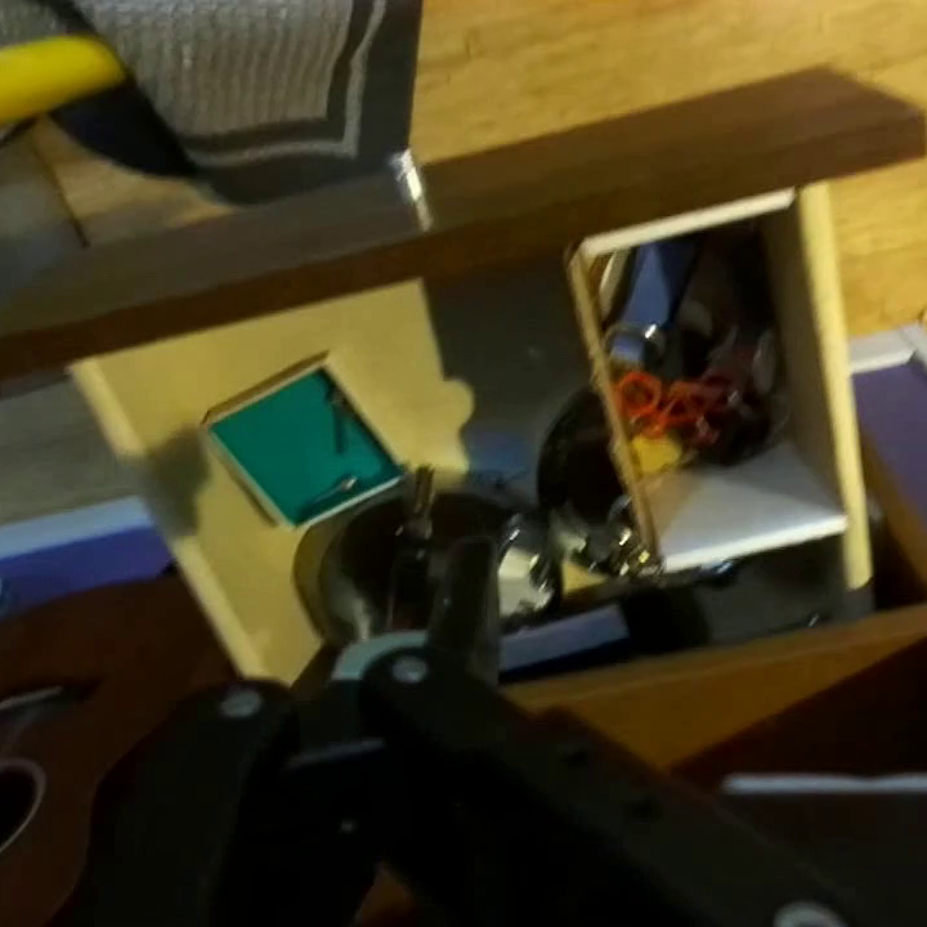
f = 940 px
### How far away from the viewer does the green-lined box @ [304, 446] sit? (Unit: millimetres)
460 mm

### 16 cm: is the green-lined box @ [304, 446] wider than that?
nope

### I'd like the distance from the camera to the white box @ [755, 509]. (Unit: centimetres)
40.4 cm

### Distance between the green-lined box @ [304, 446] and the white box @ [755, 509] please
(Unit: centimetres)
21.8 cm

